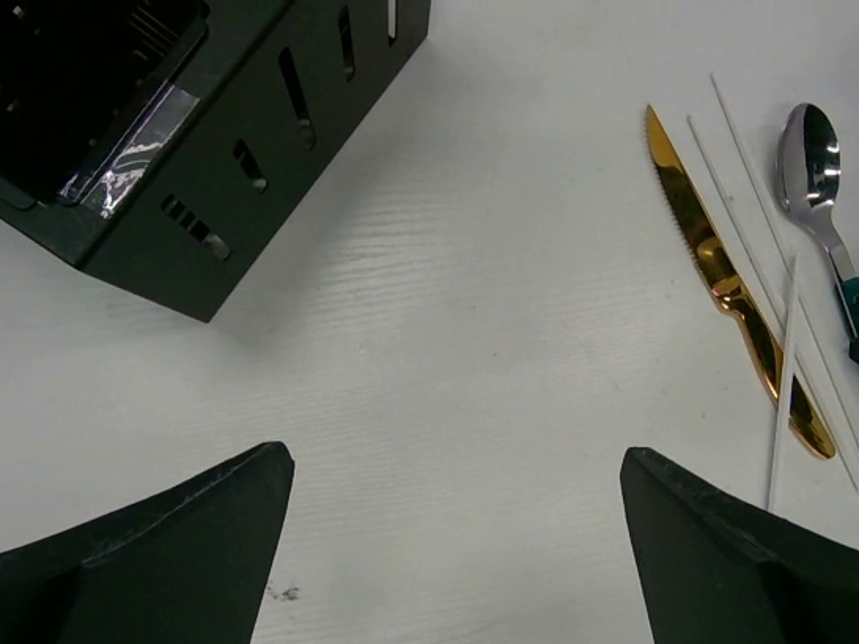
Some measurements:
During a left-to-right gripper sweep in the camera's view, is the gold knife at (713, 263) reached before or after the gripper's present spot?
After.
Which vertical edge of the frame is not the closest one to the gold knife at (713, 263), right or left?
Left.
